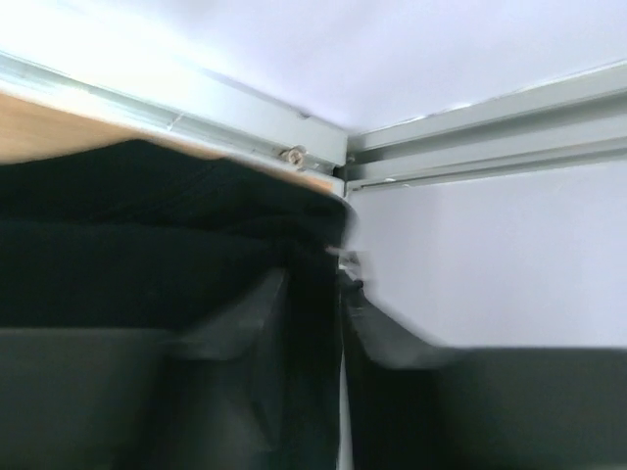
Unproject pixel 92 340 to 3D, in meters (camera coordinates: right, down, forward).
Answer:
(-0.020, 0.009, 0.034)

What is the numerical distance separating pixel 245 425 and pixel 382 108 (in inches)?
6.70

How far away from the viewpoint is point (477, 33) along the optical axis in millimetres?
137

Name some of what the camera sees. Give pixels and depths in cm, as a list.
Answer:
- black cloth (147, 224): 13.4 cm

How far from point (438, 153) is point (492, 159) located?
29mm

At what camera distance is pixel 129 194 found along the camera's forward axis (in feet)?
0.438

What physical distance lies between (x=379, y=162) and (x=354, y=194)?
29mm

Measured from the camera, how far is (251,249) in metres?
0.152

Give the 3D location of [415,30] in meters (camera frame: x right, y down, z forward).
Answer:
(0.037, -0.074, 0.138)

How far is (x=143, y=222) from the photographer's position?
135 millimetres

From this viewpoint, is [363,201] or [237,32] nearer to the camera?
[237,32]

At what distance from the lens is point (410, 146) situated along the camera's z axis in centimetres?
21.3

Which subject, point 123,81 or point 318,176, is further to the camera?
point 318,176

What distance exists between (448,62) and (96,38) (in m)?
0.134

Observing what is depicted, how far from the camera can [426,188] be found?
20.9 cm

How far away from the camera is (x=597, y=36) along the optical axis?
0.135m

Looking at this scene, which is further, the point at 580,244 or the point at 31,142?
the point at 580,244

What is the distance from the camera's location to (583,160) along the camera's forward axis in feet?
0.504
